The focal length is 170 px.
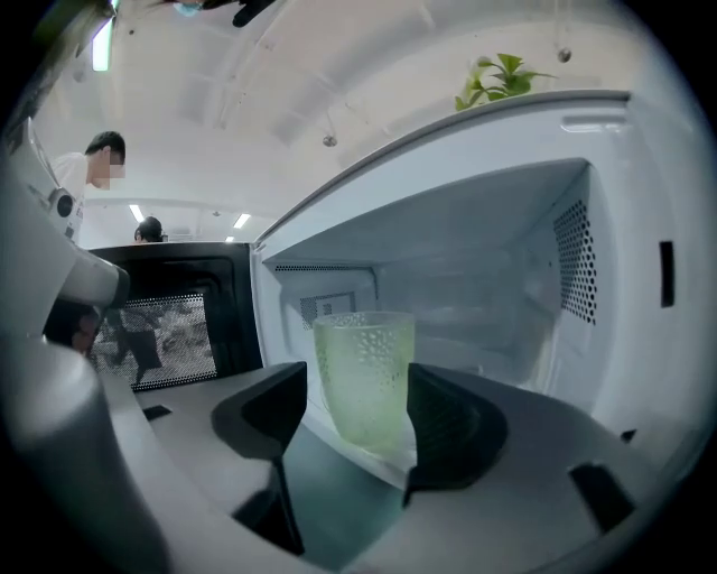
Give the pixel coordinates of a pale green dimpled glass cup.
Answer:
(365, 382)

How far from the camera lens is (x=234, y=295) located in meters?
0.19

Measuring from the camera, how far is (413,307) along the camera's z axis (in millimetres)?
356

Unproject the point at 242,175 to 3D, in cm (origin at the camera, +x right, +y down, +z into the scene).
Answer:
(-175.8, -161.7, 198.6)

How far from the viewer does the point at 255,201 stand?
7.162ft

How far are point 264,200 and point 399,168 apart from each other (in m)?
2.93

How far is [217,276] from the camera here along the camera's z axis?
0.567ft

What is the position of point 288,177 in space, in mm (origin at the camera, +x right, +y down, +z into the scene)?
(-1218, -1806, 2501)

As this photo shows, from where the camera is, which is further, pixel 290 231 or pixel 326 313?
pixel 326 313

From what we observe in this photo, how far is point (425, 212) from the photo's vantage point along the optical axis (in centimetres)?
10.9

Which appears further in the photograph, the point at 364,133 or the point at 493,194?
the point at 364,133

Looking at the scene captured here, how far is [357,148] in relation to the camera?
2.82 m

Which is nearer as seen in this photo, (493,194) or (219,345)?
(493,194)

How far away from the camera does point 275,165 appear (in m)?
2.31

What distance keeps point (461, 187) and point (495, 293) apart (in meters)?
0.27

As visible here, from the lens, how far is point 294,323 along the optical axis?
243 mm

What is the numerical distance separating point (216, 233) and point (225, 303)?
4912mm
